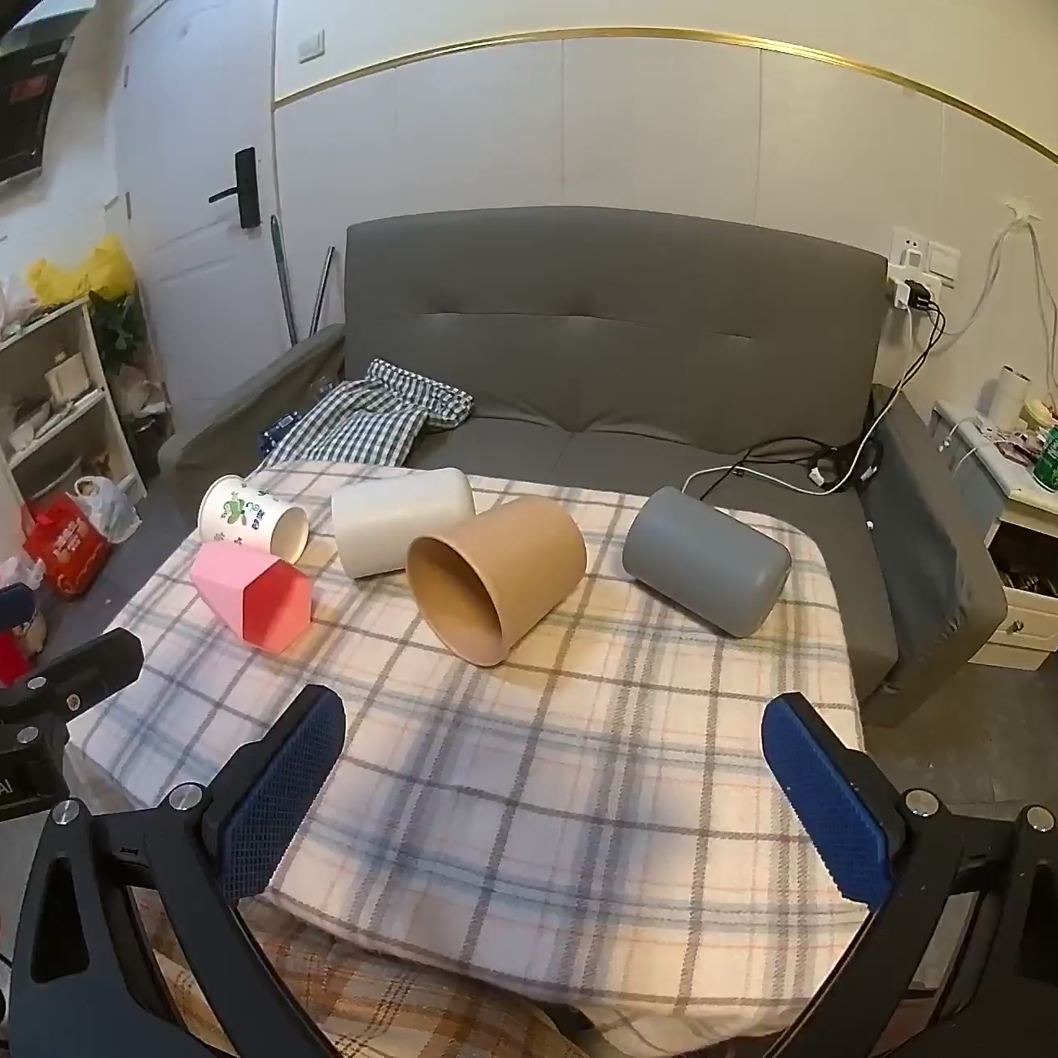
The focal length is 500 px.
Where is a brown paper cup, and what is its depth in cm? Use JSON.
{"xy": [485, 578], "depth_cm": 25.9}
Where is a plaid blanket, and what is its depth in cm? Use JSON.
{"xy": [571, 820], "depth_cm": 22.8}
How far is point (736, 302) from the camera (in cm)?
78.8
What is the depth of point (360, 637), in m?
0.322
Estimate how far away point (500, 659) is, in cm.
28.4
